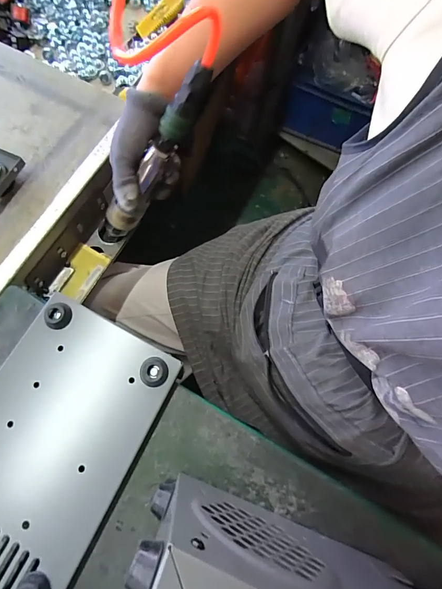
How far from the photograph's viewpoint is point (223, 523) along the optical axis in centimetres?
23.8

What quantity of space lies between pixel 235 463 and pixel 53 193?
13.84 inches

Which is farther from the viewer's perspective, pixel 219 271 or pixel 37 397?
pixel 219 271

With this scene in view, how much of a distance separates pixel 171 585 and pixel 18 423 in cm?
20.4

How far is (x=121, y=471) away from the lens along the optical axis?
0.30 meters

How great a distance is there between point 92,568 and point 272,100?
117.7 cm

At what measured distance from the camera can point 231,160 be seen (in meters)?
1.15

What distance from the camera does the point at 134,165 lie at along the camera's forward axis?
326mm

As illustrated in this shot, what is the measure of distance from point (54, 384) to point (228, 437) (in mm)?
169

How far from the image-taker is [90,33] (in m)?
0.52

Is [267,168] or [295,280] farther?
[267,168]

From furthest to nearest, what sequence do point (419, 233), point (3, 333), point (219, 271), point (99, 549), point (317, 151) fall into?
point (317, 151) > point (219, 271) > point (3, 333) > point (99, 549) > point (419, 233)

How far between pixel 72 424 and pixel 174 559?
173 millimetres

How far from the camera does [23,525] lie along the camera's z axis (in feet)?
0.93

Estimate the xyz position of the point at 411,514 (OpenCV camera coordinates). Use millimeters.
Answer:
(214, 246, 449)

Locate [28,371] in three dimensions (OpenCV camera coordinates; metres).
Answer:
(-0.183, 0.069, 0.312)

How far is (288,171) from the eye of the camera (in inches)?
48.22

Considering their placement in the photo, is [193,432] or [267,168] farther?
[267,168]

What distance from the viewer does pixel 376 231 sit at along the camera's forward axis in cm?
23.5

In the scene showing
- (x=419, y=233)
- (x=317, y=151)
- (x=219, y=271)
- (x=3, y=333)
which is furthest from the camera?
(x=317, y=151)

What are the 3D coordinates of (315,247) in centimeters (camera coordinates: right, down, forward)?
(8.8, -5.0, 32.8)

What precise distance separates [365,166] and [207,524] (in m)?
0.25

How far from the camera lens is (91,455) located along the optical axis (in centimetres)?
30.3
